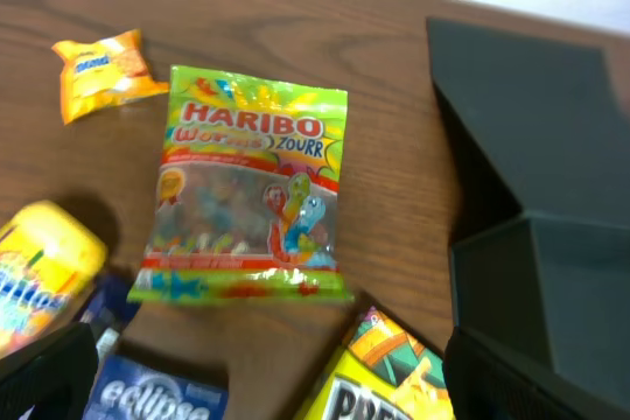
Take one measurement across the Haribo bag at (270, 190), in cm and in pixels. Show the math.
True span ≈ 13.0 cm
Edges: (159, 183), (336, 195)
Span in the image = √((336 − 159)² + (195 − 183)²) = 177 px
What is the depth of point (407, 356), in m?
0.242
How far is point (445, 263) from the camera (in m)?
0.297
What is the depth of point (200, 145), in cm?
27.6
